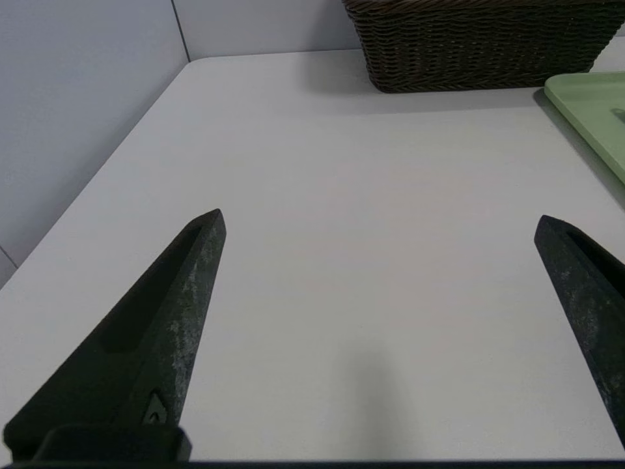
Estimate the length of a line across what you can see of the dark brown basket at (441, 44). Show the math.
Physical size ≈ 24.2 cm
Edges: (362, 46), (605, 46)
Size in pixels = 605 − 362 = 243 px
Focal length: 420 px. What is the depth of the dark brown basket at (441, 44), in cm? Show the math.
Depth = focal length × physical size / size in pixels = 420 × 24.2 / 243 = 41.8 cm
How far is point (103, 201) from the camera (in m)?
0.333
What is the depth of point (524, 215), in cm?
29.1
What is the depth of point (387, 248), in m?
0.273
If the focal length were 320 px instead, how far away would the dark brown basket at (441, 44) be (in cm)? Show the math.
Depth = focal length × physical size / size in pixels = 320 × 24.2 / 243 = 31.9 cm
